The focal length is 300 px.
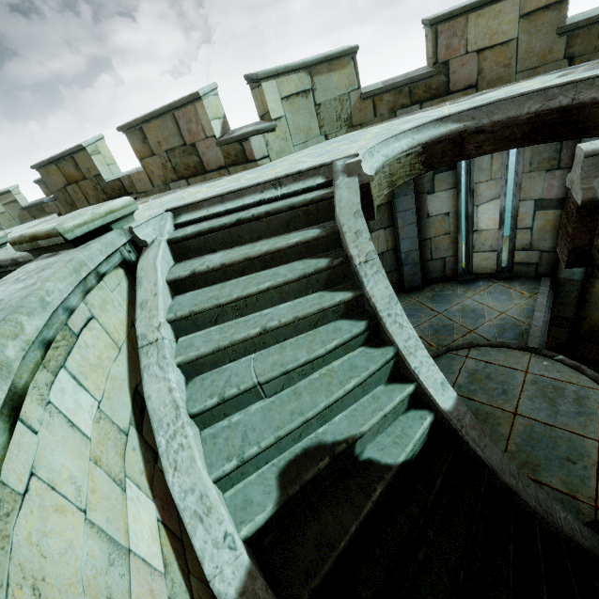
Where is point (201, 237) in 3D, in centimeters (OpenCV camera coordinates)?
(-115, -73, 353)

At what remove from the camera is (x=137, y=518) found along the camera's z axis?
6.51ft

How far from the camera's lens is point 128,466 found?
2.26 metres

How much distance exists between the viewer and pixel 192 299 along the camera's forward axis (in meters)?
3.26

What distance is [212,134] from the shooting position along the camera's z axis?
19.1ft

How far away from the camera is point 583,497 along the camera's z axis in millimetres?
3885

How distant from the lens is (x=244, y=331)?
300cm

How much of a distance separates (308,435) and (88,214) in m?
3.05

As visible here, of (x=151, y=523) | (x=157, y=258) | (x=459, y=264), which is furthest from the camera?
(x=459, y=264)

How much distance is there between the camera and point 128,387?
111 inches

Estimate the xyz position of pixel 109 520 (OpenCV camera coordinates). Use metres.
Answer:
(-1.07, 1.24, 1.69)

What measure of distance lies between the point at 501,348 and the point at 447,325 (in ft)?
4.04

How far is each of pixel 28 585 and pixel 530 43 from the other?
28.9 ft

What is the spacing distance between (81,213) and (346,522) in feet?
12.1

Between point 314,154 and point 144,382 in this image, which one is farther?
point 314,154

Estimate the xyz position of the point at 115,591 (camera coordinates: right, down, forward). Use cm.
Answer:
(-88, 139, 143)

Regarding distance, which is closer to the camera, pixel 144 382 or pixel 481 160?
pixel 144 382

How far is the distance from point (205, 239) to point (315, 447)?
2529 millimetres

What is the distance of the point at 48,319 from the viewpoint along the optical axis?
202cm

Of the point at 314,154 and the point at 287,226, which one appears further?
the point at 314,154

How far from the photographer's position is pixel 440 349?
6.58 m

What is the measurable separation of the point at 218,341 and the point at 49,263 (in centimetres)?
162

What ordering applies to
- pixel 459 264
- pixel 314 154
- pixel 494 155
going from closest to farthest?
pixel 314 154 < pixel 494 155 < pixel 459 264
